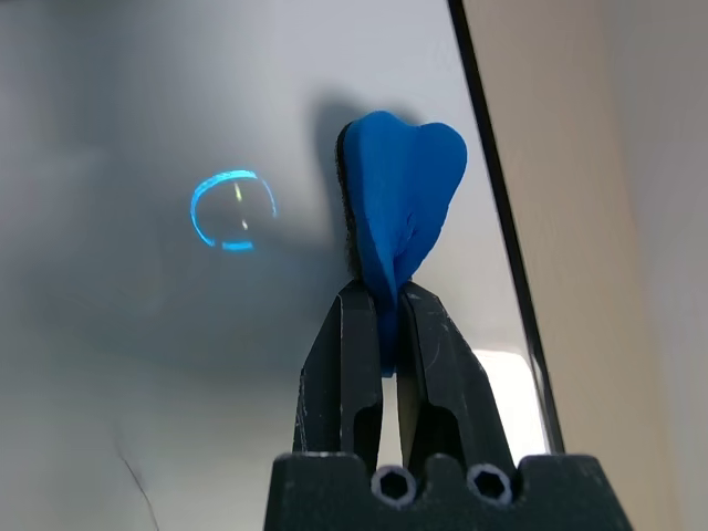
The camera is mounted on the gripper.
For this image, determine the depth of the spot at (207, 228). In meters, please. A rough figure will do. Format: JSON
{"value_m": 0.15}
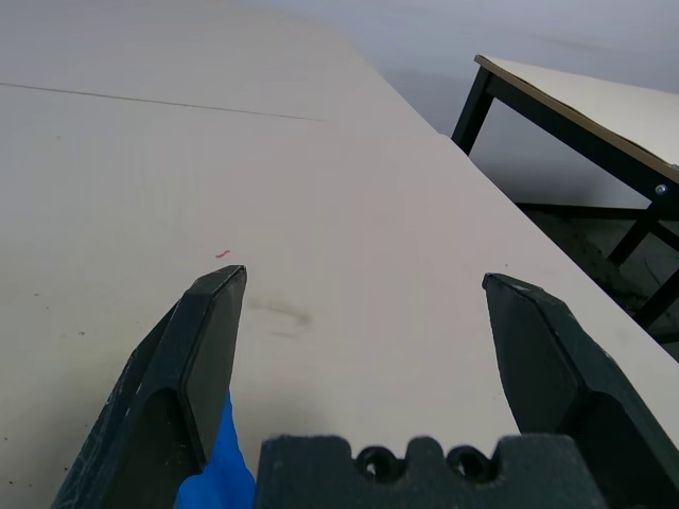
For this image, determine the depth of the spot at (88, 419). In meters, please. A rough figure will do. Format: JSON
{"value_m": 0.14}
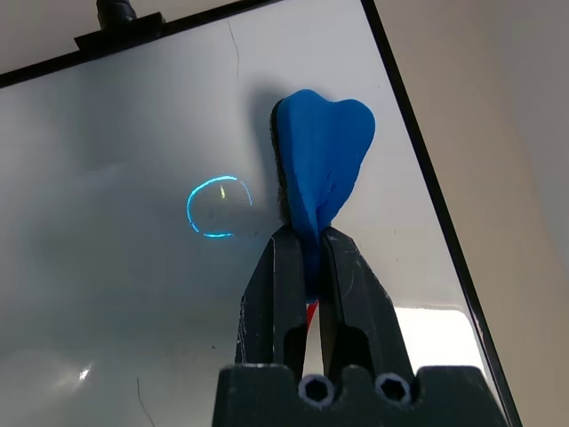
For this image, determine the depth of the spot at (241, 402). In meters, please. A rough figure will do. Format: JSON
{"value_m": 0.06}
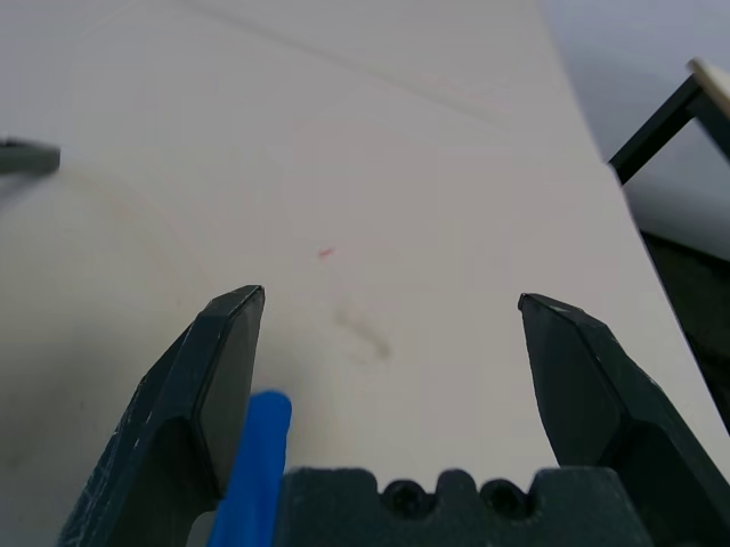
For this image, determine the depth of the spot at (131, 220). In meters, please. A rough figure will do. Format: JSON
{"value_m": 0.22}
